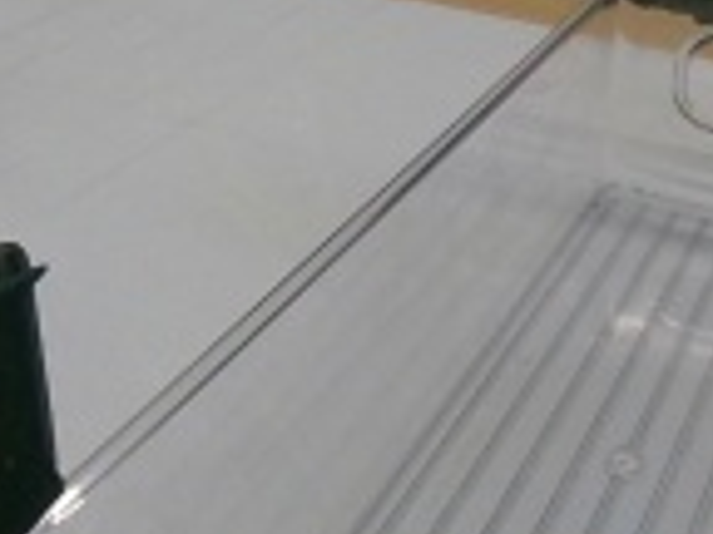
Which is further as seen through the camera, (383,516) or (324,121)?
(324,121)

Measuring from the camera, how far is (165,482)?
0.17 meters

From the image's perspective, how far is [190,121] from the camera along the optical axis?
401mm

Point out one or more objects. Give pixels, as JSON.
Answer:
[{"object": "clear tray", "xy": [601, 402]}]

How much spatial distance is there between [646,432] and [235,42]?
10.82 inches

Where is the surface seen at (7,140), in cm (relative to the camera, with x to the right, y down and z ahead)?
(-12.0, -4.4, 39.1)

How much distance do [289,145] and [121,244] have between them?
7.7cm

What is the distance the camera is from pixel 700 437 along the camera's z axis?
25.3 centimetres

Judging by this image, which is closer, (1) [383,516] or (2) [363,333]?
(2) [363,333]

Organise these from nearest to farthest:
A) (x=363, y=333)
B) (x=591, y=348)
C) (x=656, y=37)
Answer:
1. (x=363, y=333)
2. (x=591, y=348)
3. (x=656, y=37)

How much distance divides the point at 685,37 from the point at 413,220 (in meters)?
0.14

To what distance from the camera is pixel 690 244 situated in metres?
0.32

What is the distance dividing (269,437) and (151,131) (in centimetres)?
22.3

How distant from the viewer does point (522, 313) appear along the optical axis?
11.63 inches

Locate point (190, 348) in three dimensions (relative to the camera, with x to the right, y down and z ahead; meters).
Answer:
(-0.042, 0.021, 0.291)

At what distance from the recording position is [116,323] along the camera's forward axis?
0.30 meters

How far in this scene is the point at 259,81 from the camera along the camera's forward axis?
1.402 feet

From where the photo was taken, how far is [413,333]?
237 millimetres
